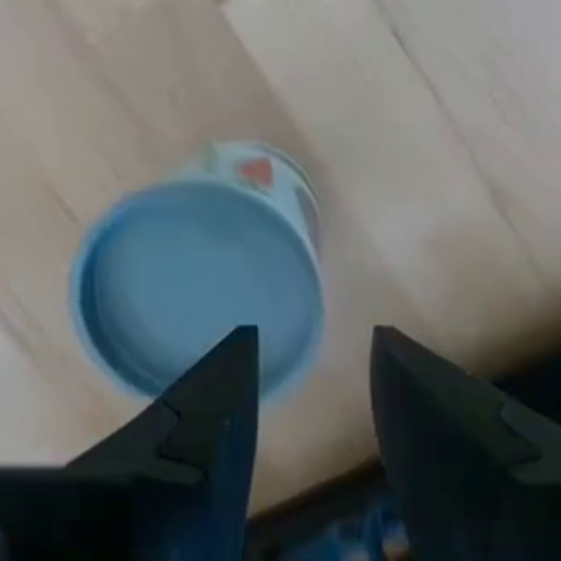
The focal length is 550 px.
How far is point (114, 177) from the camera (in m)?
0.21
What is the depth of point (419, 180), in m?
0.20
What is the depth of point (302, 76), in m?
0.20
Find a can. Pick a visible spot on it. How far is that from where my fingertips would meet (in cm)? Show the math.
Where the fingertips would meet: at (323, 341), depth ≈ 10.9 cm
Can: at (198, 292), depth ≈ 13.7 cm
Forward = object depth - fingertip depth = 13.7 - 10.9 = 2.8 cm
Right of the fingertips ≈ -2.8 cm
Down from the fingertips ≈ -0.7 cm
Total distance = √(forward² + right² + down²) = √(2.8² + (-2.8)² + (-0.7)²) = 4.0 cm
